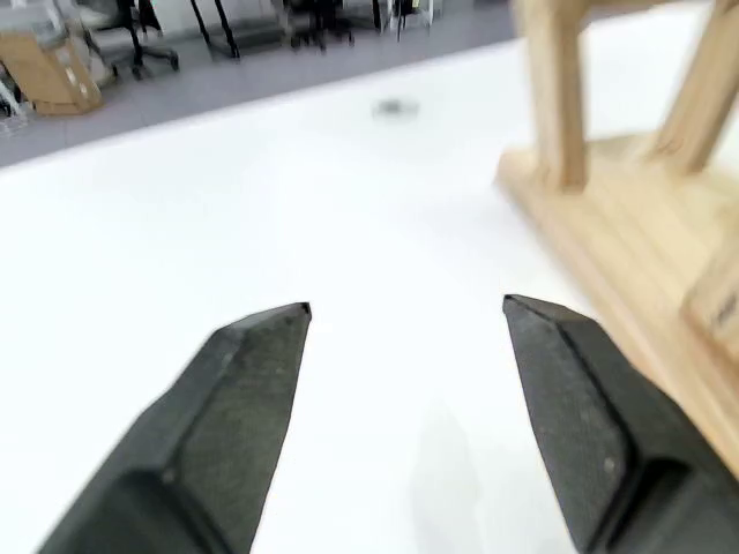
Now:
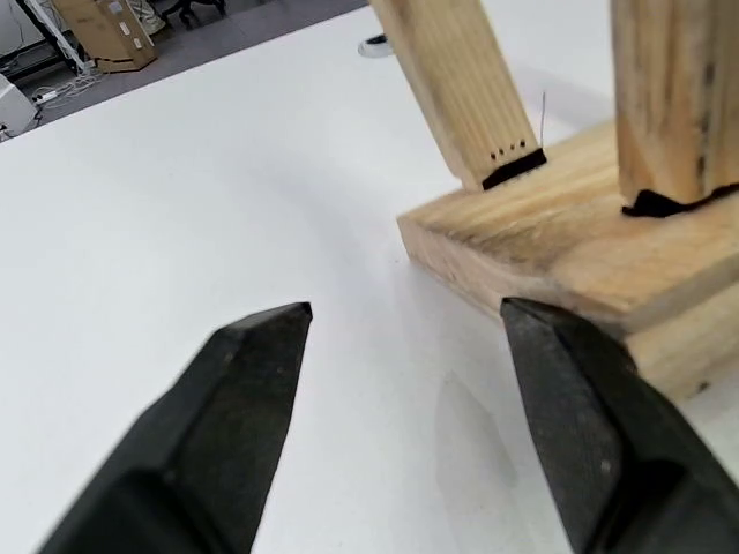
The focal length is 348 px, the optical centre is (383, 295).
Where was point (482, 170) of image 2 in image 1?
moved
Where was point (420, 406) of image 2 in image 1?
hidden
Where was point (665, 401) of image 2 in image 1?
on the gripper
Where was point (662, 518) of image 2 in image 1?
on the gripper
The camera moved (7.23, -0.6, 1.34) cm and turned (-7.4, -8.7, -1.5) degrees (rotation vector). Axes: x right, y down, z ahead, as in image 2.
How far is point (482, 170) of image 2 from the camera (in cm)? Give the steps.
Same point in image 1: it moved, so can't triangulate
Depth: about 15.8 cm
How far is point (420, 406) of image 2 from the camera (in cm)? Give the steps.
Same point in image 1: hidden, so can't triangulate
Depth: about 14.8 cm
